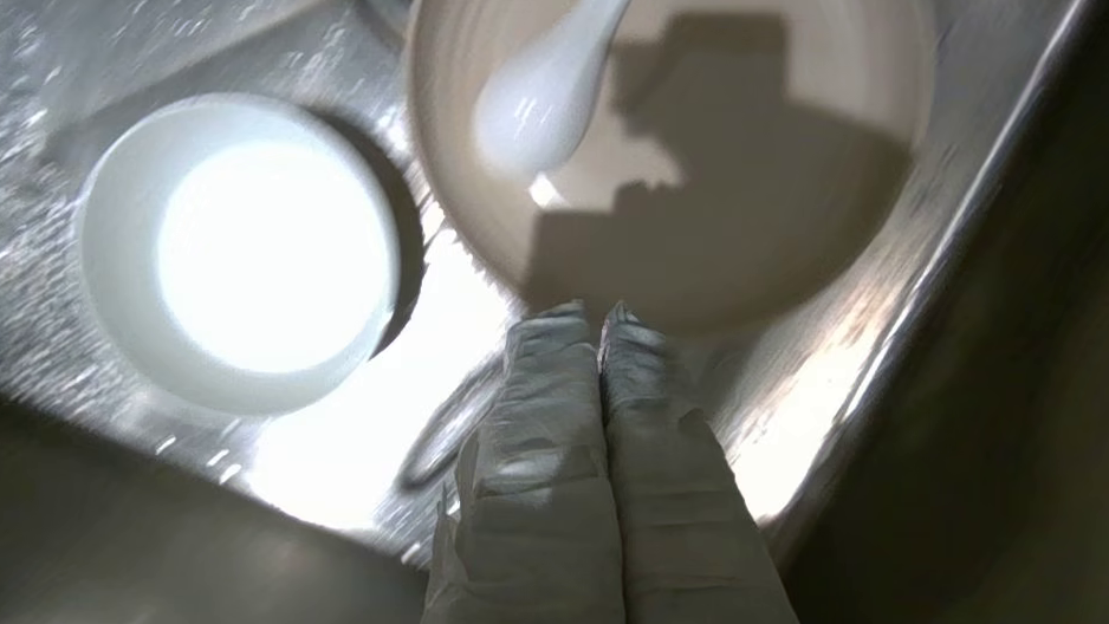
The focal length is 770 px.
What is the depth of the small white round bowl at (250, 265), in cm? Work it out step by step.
Actual size ≈ 12.8 cm
Edges: (133, 125), (346, 378)
Size in the image = √((346 - 133)² + (378 - 125)²) = 331 px
Depth = focal length × actual size / size in the image = 770 × 12.8 / 331 = 29.8 cm
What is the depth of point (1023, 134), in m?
0.318
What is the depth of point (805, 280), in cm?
31.2
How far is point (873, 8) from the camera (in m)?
0.311
